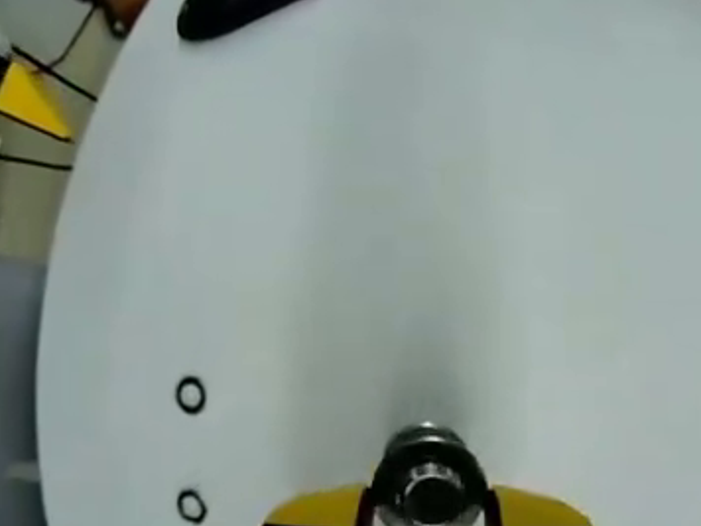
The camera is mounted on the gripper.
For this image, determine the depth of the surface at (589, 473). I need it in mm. The depth at the surface at (589, 473) is 151 mm.
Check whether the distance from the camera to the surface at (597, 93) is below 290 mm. yep
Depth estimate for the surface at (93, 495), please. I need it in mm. From the viewpoint of this photo, the surface at (93, 495) is 186 mm away.
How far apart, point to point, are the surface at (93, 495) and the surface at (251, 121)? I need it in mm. The Euclidean distance from the surface at (93, 495) to the surface at (251, 121) measures 241 mm.
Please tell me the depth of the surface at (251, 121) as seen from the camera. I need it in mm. The surface at (251, 121) has a depth from the camera of 234 mm.
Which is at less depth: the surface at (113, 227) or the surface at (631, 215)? Between the surface at (113, 227) and the surface at (631, 215), the one that comes first in depth is the surface at (631, 215).
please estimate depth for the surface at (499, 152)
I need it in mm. In camera coordinates, the surface at (499, 152) has a depth of 204 mm.
